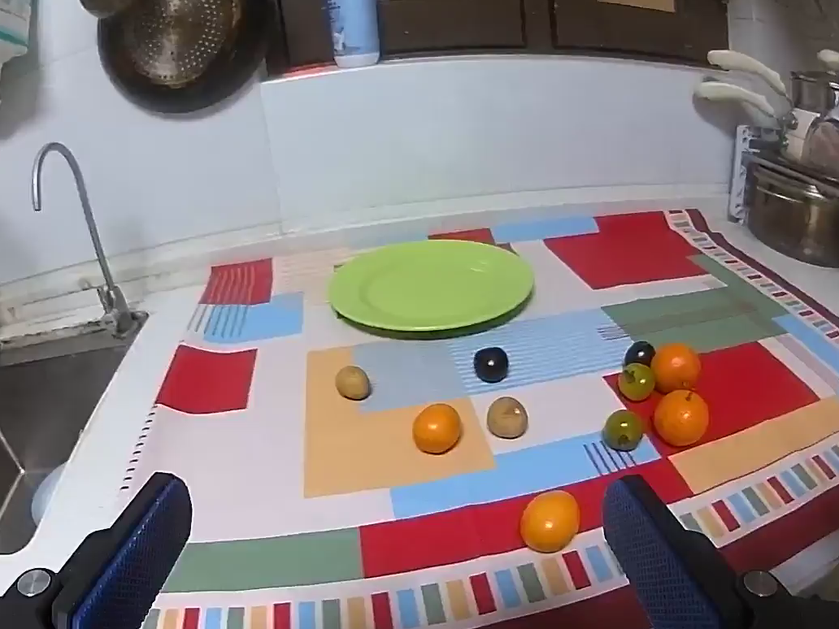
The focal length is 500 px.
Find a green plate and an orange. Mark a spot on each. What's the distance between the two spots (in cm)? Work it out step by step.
Green plate: at (436, 284), depth ≈ 54.2 cm
Orange: at (684, 413), depth ≈ 28.9 cm
Difference across the image ≈ 18.3 cm
Depth difference = 54.2 - 28.9 = 25.3 cm
Distance = sqrt(difference across the image^2 + depth difference^2) = sqrt(18.3^2 + 25.3^2) = 31.2 cm
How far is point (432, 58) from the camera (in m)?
0.572
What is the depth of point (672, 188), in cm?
67.0
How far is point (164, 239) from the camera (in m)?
0.619
